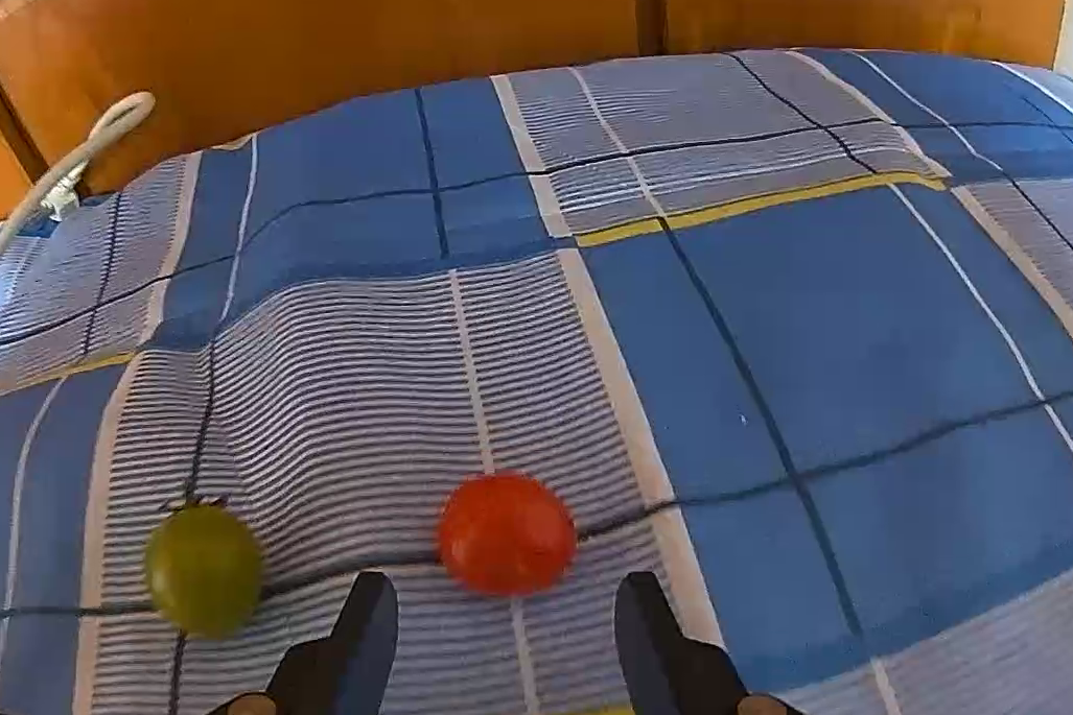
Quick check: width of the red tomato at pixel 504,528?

3.0 cm.

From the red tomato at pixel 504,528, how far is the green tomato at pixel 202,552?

7.2 cm.

